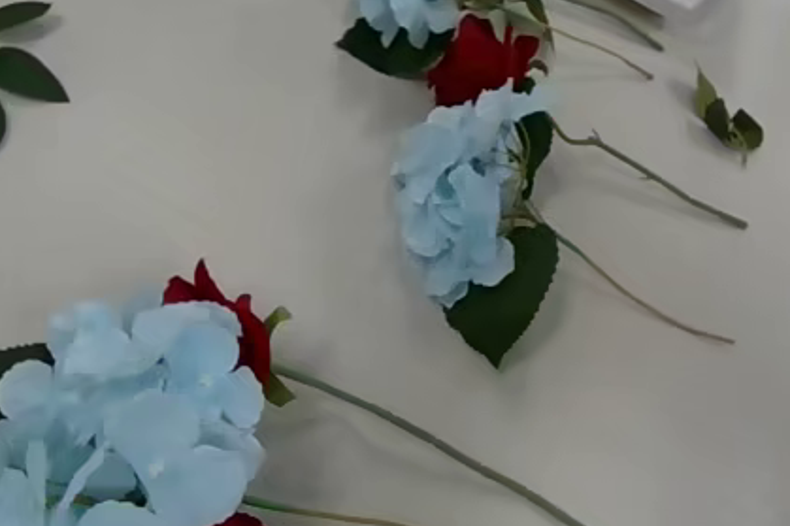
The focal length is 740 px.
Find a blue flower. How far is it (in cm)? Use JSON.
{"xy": [453, 185], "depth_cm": 47.1}
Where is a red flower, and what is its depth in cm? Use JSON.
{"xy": [474, 59], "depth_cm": 55.9}
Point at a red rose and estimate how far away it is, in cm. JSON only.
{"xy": [255, 340], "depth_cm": 37.7}
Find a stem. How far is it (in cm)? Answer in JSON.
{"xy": [289, 374], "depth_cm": 43.7}
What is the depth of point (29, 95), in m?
0.481
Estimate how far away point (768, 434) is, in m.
0.533
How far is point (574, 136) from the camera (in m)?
0.645
